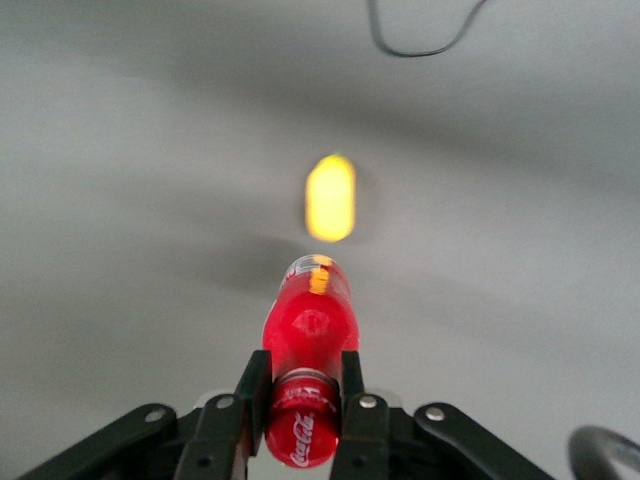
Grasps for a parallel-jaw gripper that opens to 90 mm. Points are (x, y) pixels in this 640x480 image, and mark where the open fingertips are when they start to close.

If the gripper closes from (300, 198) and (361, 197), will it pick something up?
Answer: Yes

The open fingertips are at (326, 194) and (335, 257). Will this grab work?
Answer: No

